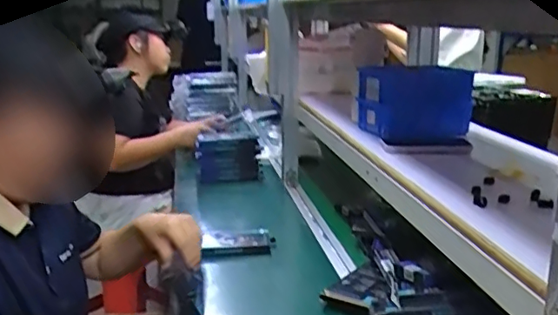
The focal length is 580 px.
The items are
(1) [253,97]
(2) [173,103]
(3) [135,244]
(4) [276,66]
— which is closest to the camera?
(3) [135,244]

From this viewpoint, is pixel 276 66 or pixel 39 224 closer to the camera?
pixel 39 224

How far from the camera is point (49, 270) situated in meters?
0.870

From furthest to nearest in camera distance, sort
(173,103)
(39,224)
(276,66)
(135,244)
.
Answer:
1. (173,103)
2. (276,66)
3. (135,244)
4. (39,224)

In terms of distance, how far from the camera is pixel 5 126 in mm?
822

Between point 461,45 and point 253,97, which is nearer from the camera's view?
point 461,45

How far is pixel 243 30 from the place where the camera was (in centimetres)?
241.0

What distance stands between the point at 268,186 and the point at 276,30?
42.2 cm

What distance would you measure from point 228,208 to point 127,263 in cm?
42.7

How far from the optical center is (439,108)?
1.085 meters

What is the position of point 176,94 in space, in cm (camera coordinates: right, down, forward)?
(-36.3, -22.2, 204.0)

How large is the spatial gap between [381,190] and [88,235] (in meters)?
0.529

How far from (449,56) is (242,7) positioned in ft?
2.739

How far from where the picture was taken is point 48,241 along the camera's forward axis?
0.868m

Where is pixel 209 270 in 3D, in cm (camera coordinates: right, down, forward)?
(-13.4, 21.7, 111.8)

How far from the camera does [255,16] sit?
8.228 feet

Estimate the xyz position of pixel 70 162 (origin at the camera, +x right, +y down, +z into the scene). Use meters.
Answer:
(-0.423, 0.010, 1.175)

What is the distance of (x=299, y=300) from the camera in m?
1.500

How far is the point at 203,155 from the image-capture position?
1.581 metres

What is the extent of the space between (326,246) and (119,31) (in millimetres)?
1035

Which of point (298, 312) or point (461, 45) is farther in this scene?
point (461, 45)

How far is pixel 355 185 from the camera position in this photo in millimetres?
1821

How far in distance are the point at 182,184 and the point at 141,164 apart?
11.04 inches
